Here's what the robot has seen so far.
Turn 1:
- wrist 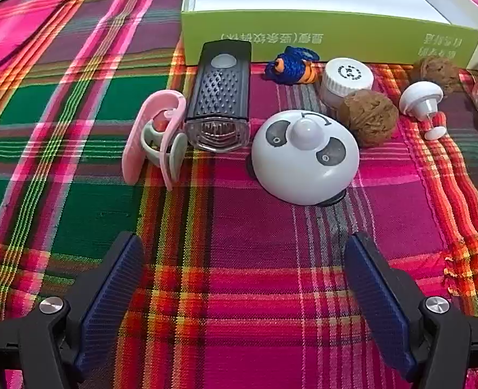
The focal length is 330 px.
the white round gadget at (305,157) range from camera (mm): 126
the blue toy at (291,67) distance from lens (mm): 164
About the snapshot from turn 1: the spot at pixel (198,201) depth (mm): 136
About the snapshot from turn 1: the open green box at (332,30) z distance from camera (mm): 169
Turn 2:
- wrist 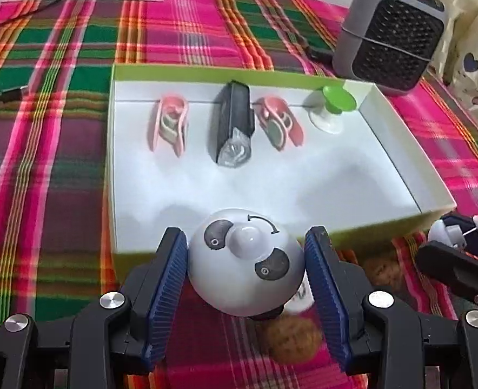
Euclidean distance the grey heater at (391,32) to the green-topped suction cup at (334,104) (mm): 119
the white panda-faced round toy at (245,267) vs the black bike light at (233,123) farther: black bike light
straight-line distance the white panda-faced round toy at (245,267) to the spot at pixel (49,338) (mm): 67
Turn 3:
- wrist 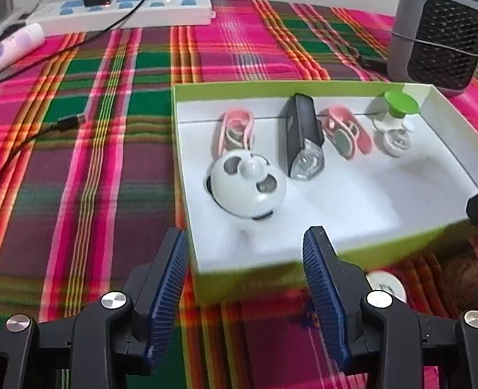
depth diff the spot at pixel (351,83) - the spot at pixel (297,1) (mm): -293
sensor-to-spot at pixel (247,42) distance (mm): 359
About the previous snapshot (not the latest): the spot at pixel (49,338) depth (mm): 70
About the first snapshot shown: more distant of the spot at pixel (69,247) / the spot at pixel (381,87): spot at pixel (381,87)
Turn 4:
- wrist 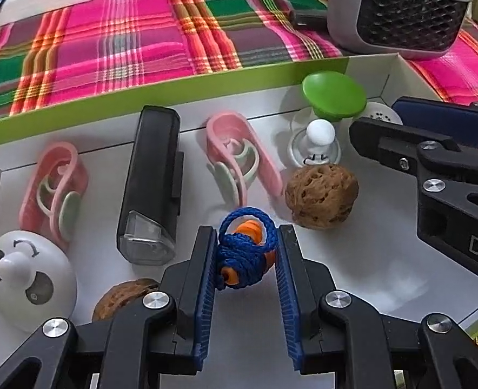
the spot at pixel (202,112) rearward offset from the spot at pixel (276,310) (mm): 35
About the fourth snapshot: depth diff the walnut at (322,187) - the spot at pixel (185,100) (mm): -26
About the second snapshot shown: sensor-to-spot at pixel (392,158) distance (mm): 280
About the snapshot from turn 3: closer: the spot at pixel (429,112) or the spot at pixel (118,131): spot at pixel (118,131)
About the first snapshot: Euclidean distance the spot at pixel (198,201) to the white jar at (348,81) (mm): 93
